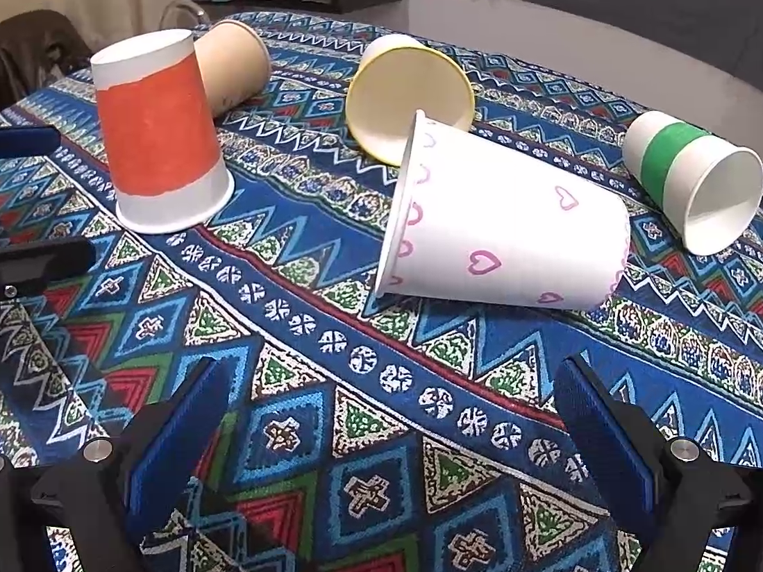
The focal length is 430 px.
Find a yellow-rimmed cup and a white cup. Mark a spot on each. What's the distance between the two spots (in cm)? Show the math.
Yellow-rimmed cup: at (400, 78), depth ≈ 22.8 cm
White cup: at (484, 222), depth ≈ 13.7 cm
Offset across the image ≈ 9.0 cm
Depth offset = 22.8 - 13.7 = 9.1 cm
Total distance = √(offset across the image² + depth offset²) = √(9.0² + 9.1²) = 12.8 cm
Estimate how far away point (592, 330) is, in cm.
17.1
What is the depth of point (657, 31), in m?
0.79
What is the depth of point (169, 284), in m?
0.18
